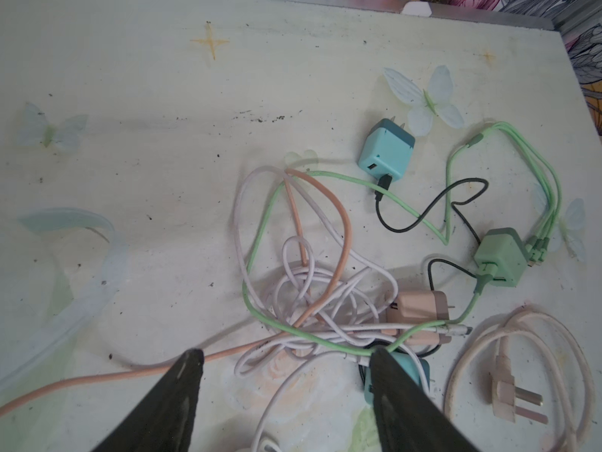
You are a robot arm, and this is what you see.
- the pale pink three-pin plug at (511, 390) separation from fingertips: 26.0 centimeters
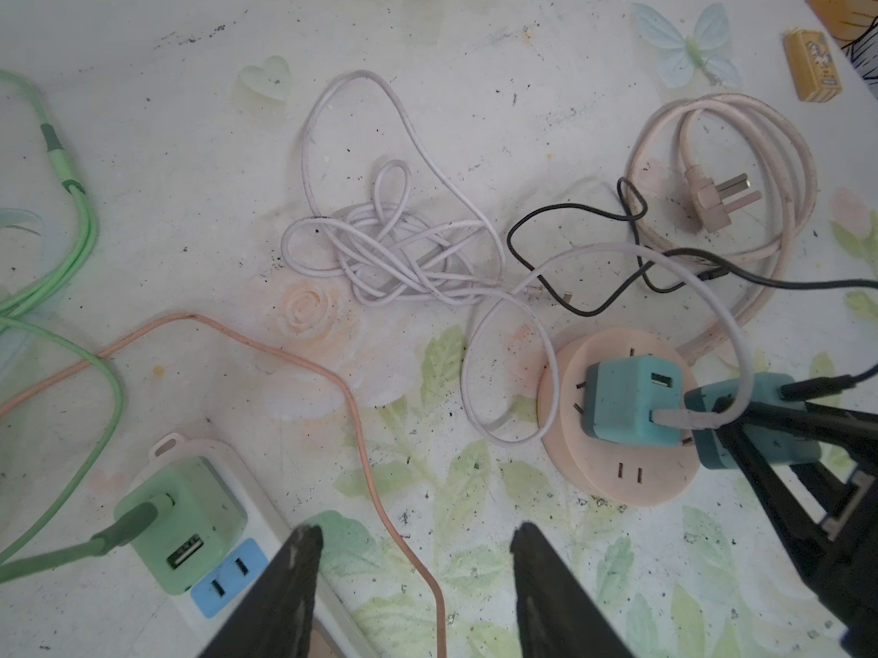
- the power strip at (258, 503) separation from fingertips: 14.1 centimeters
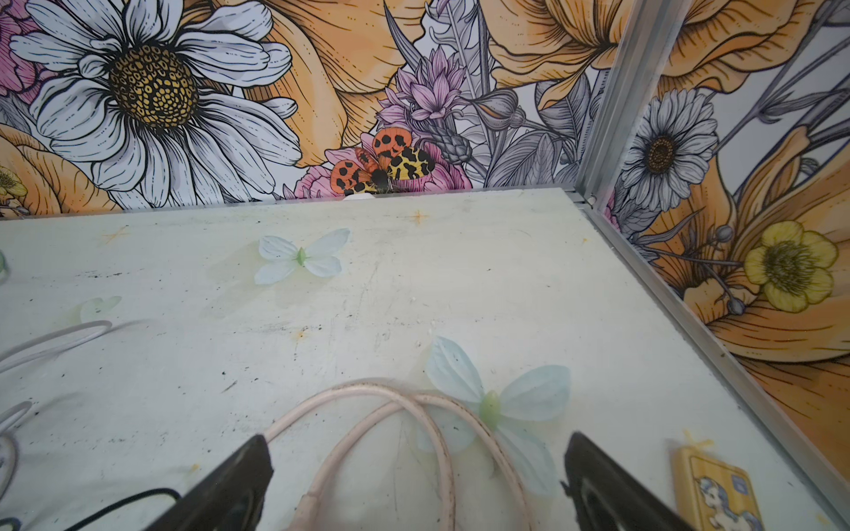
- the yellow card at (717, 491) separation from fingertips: 17.7 centimeters
